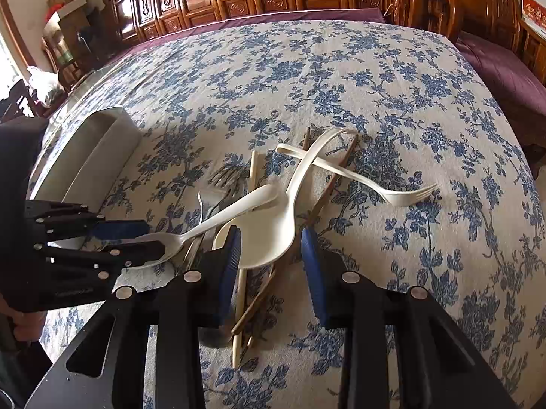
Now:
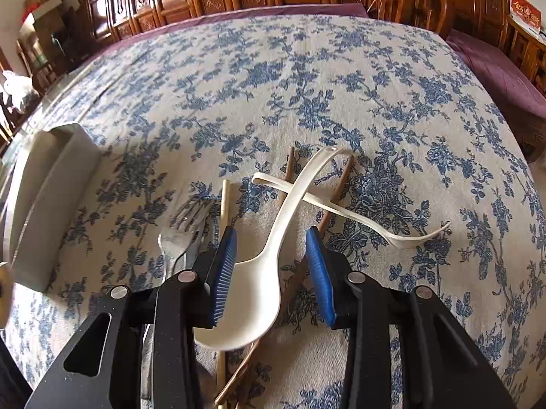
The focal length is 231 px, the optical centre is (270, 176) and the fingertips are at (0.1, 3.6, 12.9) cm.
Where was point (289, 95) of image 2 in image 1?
[307, 89]
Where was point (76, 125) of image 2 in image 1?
[121, 109]
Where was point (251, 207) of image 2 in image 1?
[274, 171]
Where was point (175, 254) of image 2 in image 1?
[212, 204]
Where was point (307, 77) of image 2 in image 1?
[323, 74]
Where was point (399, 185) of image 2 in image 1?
[395, 158]
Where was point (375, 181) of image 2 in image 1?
[375, 154]
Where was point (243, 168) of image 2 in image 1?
[269, 143]
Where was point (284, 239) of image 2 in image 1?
[298, 193]
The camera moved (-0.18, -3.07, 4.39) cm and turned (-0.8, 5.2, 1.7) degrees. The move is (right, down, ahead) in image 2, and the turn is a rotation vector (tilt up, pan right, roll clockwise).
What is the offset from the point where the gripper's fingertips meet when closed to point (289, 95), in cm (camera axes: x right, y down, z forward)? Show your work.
In image 1: (307, 89)
Lens distortion: too large to triangulate
Estimated depth ~ 24.5 cm
Right of the camera ~ 2.0 cm
Down from the camera ~ -9.0 cm
From the fingertips = (right, down, depth) - fingertips = (2.0, -9.0, 24.5) - (0.1, 3.6, 12.9) = (1.9, -12.6, 11.6) cm
Between the fingers? no
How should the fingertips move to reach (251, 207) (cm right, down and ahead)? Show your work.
In image 1: (274, 171)
Lens distortion: small
Corrected for the turn = (274, 171) rotated by (0.8, -5.2, -1.7) degrees = (253, 168)
Disparity in y = 168 - 207 = -39 px
Pixels from centre = 168 - 176 = -8 px
Depth = (focal length * move down - pixels from centre * move ahead) / disparity = (231 * (-3.07) - (-8) * 4.39) / (-39) = (-709.17 - (-35.12)) / (-39) = -674.05 / (-39) = 17.3 cm
Right of the camera = (x - centre x) * depth / focal length = (251 - 270) * 17.3 / 231 = -1.4 cm
Down from the camera = (y - centre y) * depth / focal length = (207 - 176) * 17.3 / 231 = 2.3 cm
From the fingertips = (right, down, depth) - fingertips = (-1.4, 2.3, 17.3) - (0.1, 3.6, 12.9) = (-1.5, -1.3, 4.4) cm
Between the fingers? no
